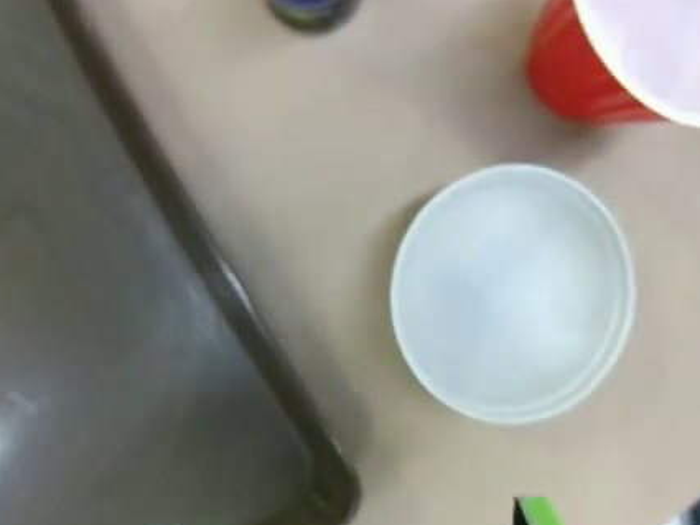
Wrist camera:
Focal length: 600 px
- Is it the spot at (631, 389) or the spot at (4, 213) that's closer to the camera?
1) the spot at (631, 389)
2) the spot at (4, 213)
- 2
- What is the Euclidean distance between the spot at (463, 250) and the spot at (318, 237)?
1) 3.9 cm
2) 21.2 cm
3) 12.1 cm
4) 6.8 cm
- 4
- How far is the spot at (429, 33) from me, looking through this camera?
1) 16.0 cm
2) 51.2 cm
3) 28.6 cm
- 3
